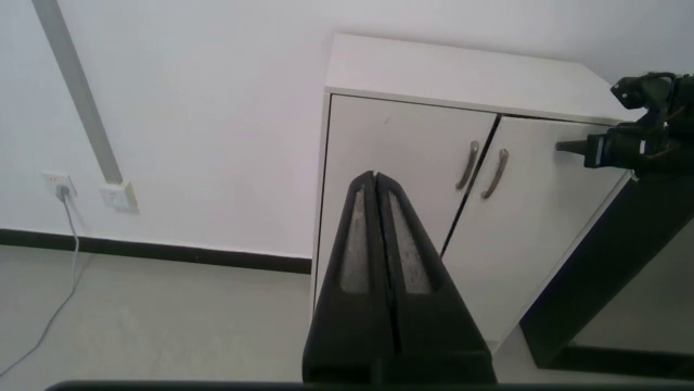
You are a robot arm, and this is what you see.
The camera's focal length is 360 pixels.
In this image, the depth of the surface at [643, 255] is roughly 72.6 centimetres.
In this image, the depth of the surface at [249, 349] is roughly 103.3 centimetres.
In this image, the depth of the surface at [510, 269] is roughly 76.8 centimetres.
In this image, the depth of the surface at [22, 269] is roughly 114.8 centimetres.
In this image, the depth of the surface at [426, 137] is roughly 55.8 centimetres.
